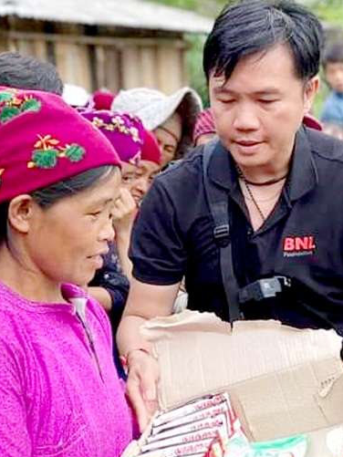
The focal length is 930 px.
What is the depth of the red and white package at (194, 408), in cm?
198.4
